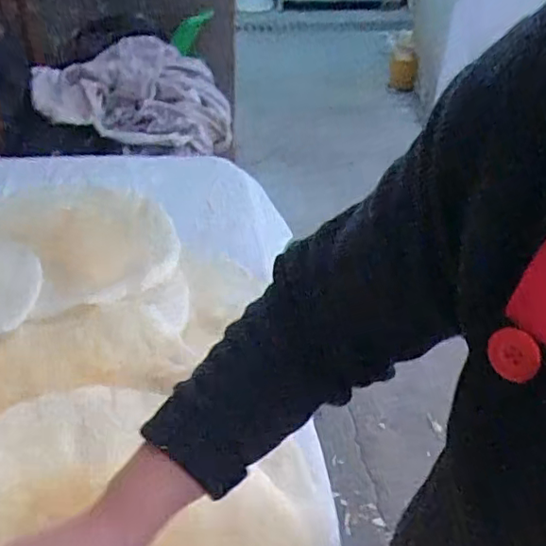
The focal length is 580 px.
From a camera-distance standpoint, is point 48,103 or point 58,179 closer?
point 58,179

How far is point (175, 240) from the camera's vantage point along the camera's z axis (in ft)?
3.080

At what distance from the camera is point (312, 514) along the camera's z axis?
1.970ft

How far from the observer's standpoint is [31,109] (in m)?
1.266

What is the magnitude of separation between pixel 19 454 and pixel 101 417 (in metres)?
0.084

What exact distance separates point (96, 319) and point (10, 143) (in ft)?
2.441

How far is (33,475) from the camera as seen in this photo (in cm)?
55.7

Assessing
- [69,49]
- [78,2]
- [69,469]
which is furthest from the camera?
[69,49]

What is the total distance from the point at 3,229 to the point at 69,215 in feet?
0.340

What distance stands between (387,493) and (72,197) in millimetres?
1012

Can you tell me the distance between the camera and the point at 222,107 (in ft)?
5.380

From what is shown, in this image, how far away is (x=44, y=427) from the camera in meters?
0.585

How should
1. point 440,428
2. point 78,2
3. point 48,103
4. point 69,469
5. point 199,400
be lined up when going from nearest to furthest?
point 199,400 → point 69,469 → point 48,103 → point 440,428 → point 78,2

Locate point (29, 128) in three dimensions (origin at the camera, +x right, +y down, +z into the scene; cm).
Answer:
(-53.7, -31.8, 128.1)

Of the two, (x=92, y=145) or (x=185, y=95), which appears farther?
(x=185, y=95)

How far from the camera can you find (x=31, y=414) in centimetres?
59.1

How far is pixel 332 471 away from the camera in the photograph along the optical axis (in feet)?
4.818

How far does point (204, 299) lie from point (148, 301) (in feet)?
0.241

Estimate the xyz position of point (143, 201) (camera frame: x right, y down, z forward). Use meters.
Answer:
(-0.226, -0.124, 1.008)

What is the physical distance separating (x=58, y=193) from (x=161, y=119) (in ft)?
1.494

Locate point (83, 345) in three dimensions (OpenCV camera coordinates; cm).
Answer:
(-22.7, 8.6, 69.4)

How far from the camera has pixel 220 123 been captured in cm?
151.1
